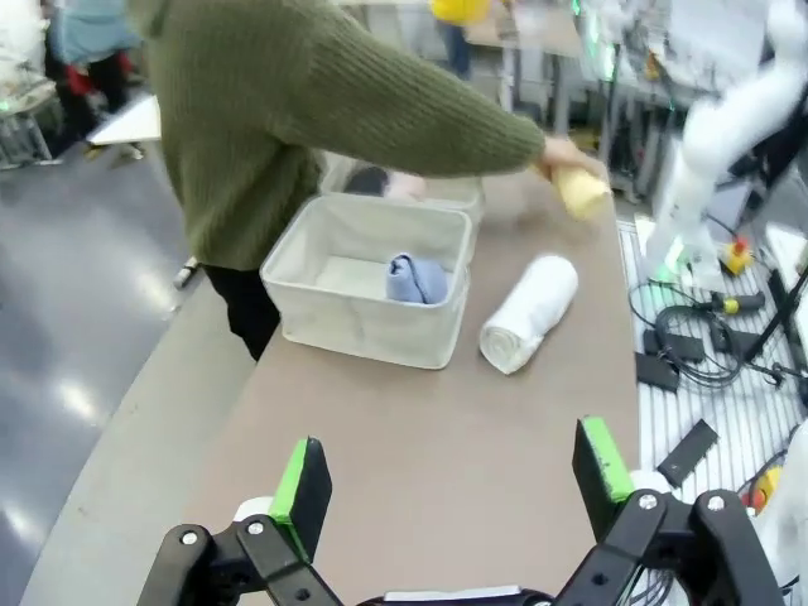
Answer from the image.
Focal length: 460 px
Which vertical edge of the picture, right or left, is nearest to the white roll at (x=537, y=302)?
right
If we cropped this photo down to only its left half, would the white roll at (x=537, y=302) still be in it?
no
